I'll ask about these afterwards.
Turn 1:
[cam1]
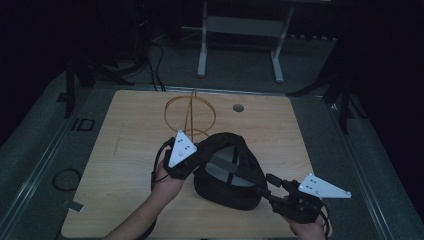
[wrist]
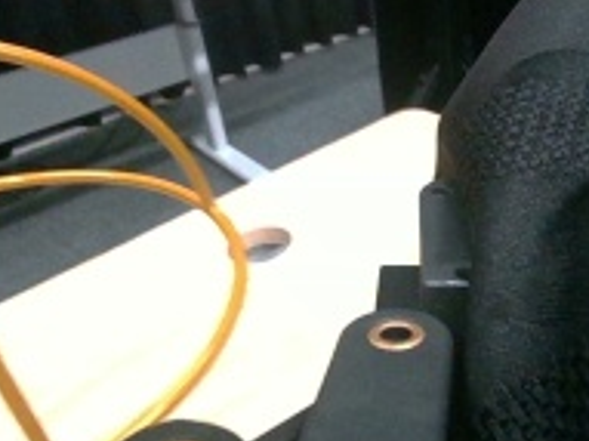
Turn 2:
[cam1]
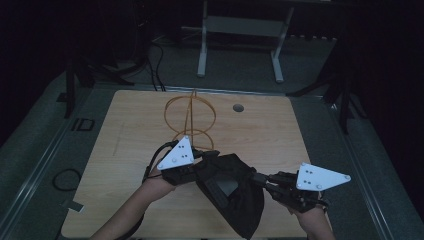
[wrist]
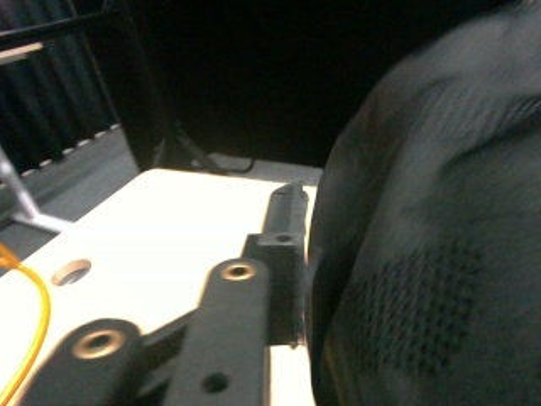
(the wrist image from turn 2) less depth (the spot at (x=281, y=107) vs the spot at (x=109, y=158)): the spot at (x=281, y=107)
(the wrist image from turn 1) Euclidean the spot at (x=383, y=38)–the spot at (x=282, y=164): 20.5 inches
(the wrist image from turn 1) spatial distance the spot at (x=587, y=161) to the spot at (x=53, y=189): 81.3 inches
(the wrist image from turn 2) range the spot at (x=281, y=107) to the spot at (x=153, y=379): 49.6 inches
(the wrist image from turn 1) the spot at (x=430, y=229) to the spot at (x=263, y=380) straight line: 13.0 inches
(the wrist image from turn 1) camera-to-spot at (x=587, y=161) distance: 2.9 inches
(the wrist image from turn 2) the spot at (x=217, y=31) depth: 48.1 inches
